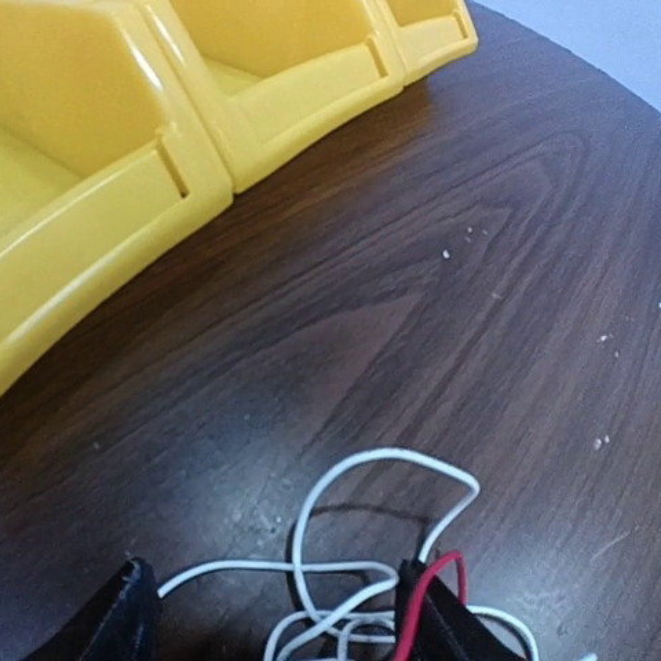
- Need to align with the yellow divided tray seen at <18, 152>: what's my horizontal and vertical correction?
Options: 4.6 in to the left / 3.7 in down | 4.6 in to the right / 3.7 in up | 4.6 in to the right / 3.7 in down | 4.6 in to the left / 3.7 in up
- 4.6 in to the left / 3.7 in up
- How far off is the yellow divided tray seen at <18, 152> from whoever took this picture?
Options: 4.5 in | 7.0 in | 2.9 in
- 7.0 in
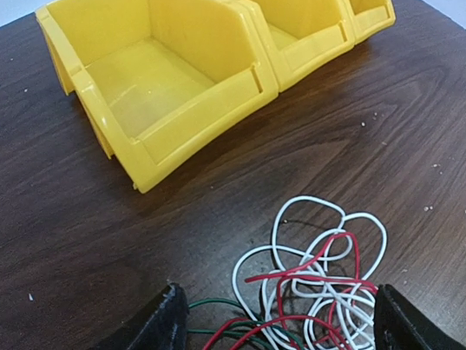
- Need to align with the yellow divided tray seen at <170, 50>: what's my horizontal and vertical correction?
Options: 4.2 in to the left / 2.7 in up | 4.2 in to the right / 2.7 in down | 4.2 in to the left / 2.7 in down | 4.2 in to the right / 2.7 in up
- 4.2 in to the left / 2.7 in up
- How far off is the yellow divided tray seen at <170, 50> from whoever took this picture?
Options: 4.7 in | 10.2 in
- 10.2 in
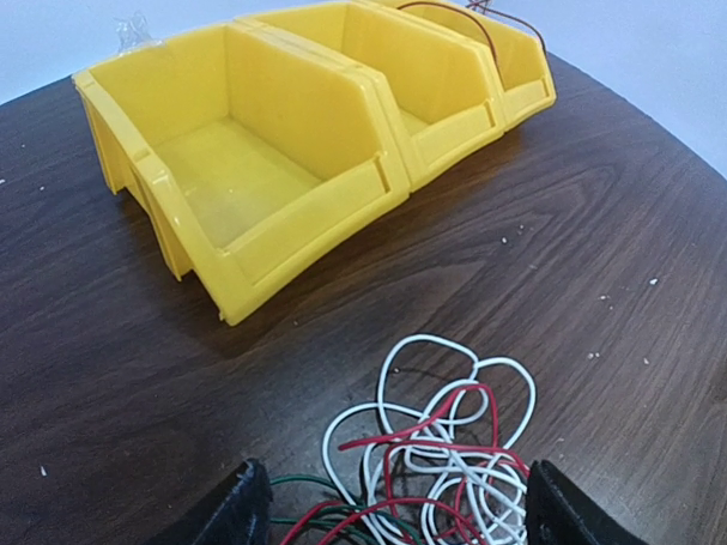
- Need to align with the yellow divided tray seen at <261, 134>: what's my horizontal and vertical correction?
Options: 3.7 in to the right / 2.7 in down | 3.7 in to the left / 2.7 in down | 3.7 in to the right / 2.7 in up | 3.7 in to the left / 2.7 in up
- 3.7 in to the left / 2.7 in up
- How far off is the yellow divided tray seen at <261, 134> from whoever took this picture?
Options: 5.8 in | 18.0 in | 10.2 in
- 10.2 in
